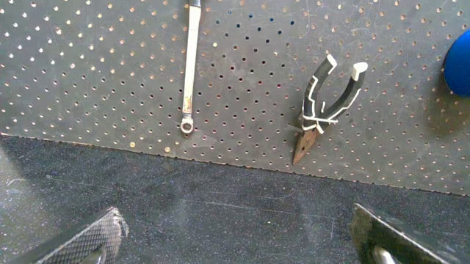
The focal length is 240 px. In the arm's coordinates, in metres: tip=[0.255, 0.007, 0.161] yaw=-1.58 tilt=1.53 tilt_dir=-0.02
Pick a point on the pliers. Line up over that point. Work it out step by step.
Pliers: at (311, 100)
Spot straight below the gripper: below the picture
Offset right in the picture: about 0.087 m
Offset up in the picture: about 0.205 m
Picture right, in the arm's axes = (cos(yaw), sin(yaw)) = (cos(-1.58), sin(-1.58)) = (-0.009, -1.000)
Picture up, in the arm's axes = (-sin(yaw), cos(yaw)) = (1.000, -0.009)
Move = offset right * picture right + offset up * picture up = 0.087 * (-0.009, -1.000) + 0.205 * (1.000, -0.009) = (0.204, -0.089) m
Goal = tip + move = (0.255, 0.007) + (0.204, -0.089) = (0.459, -0.082) m
Length of the move = sqrt(0.204^2 + (-0.089)^2) = 0.223 m
Already lined up (within 0.02 m)? 0.223 >= 0.02, so no
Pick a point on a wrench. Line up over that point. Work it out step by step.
Wrench: at (189, 66)
Spot straight below the gripper: below the picture
Offset right in the picture: about -0.065 m
Offset up in the picture: about 0.234 m
Picture right, in the arm's axes = (cos(yaw), sin(yaw)) = (cos(-1.58), sin(-1.58)) = (-0.009, -1.000)
Picture up, in the arm's axes = (-sin(yaw), cos(yaw)) = (1.000, -0.009)
Move = offset right * picture right + offset up * picture up = -0.065 * (-0.009, -1.000) + 0.234 * (1.000, -0.009) = (0.235, 0.063) m
Goal = tip + move = (0.255, 0.007) + (0.235, 0.063) = (0.490, 0.070) m
Length of the move = sqrt(0.235^2 + 0.063^2) = 0.243 m
Already lined up (within 0.02 m)? 0.243 >= 0.02, so no
